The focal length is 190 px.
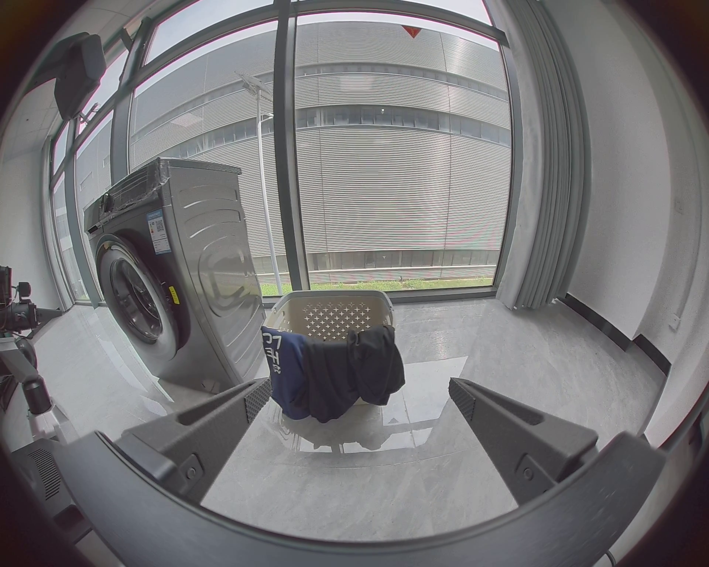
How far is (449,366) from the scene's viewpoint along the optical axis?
77.4cm

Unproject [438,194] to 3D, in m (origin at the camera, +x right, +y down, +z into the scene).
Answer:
(0.524, -0.559, 1.086)

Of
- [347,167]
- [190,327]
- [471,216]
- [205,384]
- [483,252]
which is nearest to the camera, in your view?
[190,327]

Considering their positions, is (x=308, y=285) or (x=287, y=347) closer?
(x=287, y=347)

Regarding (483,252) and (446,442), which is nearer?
(446,442)

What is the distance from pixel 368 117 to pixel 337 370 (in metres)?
1.243

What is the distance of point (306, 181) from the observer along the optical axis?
1.025 m

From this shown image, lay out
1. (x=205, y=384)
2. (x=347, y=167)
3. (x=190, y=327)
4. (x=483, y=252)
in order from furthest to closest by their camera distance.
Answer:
(x=483, y=252) > (x=347, y=167) > (x=205, y=384) > (x=190, y=327)

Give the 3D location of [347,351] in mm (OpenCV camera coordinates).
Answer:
(-20, 177, 483)

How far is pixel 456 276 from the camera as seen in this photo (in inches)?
52.58

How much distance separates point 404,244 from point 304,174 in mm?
757

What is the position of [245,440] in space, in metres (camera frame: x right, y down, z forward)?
(-0.374, 0.532, 0.480)

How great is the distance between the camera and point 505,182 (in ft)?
3.416

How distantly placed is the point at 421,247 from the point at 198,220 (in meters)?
1.190

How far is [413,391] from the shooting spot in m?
0.673

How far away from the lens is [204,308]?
47.6cm

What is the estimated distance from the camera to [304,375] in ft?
1.579

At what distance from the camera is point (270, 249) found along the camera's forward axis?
1.161 meters

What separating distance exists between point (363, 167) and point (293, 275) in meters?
0.755

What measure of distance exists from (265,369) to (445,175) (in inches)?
57.39

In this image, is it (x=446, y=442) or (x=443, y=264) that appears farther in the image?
(x=443, y=264)

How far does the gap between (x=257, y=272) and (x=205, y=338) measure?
0.827 meters

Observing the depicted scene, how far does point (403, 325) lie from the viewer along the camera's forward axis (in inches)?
42.22
